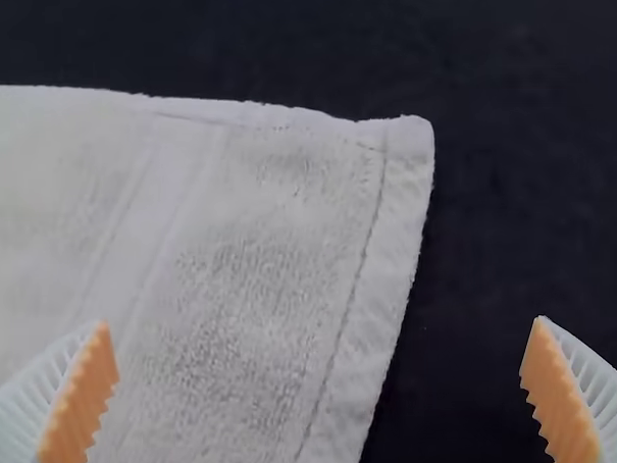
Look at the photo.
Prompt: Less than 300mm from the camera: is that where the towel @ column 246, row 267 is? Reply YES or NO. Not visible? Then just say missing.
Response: YES

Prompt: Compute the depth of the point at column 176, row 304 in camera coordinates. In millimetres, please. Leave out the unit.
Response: 151

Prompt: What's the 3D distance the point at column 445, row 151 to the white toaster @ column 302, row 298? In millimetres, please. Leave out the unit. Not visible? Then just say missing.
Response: missing

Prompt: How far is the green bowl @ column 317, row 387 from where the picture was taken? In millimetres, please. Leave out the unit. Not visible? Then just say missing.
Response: missing

